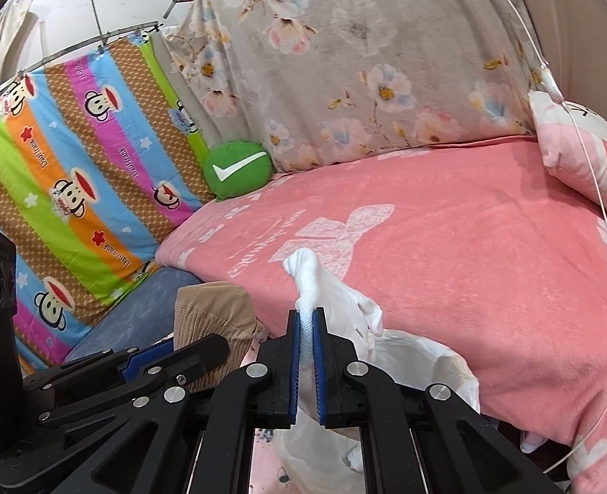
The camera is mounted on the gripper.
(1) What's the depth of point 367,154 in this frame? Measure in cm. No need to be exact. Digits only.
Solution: 94
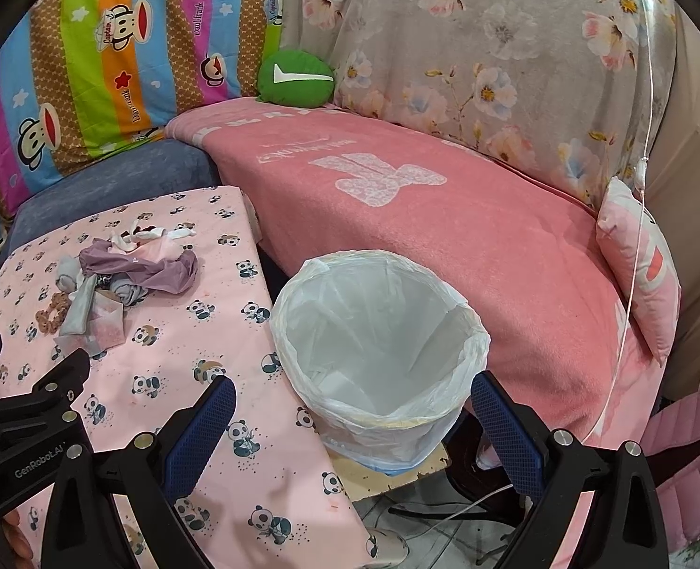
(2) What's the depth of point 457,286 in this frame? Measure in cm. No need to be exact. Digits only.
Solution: 37
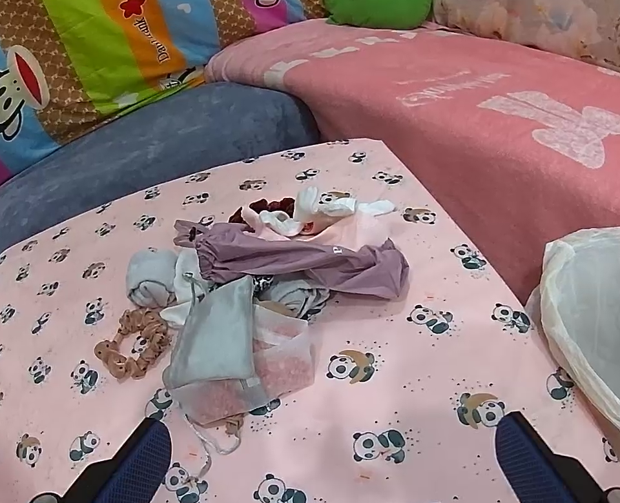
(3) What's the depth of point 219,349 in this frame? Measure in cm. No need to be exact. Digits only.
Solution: 25
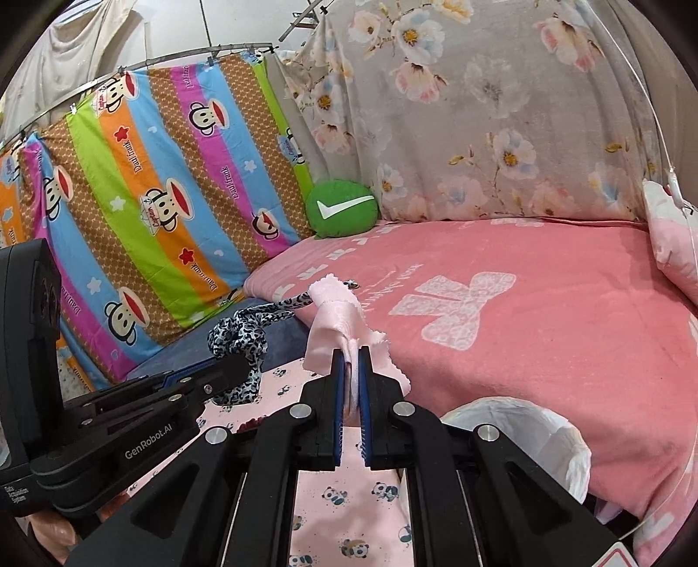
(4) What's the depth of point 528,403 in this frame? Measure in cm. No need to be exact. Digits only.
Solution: 29
